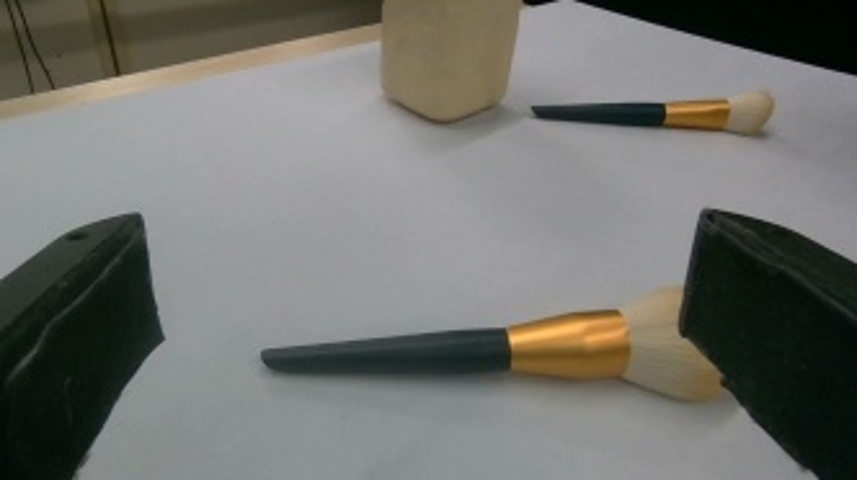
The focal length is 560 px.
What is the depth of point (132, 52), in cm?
150.4
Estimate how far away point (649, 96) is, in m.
0.474
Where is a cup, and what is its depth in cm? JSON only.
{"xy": [450, 32], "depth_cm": 37.3}
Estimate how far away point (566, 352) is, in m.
0.217
